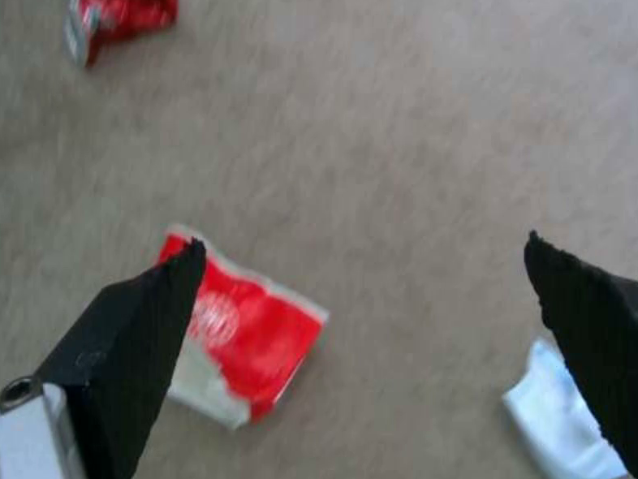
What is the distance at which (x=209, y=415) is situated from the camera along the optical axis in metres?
0.31

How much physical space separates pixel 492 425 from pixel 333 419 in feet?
0.45

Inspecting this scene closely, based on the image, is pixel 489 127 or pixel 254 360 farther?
pixel 489 127

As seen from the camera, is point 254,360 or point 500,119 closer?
point 254,360

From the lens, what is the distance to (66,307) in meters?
0.33

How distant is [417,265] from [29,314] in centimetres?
33.6

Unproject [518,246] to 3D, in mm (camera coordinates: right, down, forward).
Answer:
(207, 5, 397)

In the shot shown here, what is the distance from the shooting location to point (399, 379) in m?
0.33

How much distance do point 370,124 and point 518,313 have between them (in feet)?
0.70

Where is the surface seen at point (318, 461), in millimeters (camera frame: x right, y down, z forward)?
(0, 130, 303)

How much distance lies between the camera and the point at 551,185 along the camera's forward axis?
1.421 feet

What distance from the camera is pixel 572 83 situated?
502mm

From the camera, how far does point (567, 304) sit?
0.344 feet

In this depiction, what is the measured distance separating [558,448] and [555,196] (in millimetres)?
215

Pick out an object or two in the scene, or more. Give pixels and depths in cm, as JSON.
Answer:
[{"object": "cup", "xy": [258, 337], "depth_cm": 30.7}, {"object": "can", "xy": [120, 8], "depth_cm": 42.6}, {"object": "tissue", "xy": [558, 427], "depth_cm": 31.6}]

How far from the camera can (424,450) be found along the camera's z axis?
31.3 centimetres

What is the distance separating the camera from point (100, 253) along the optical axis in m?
0.35
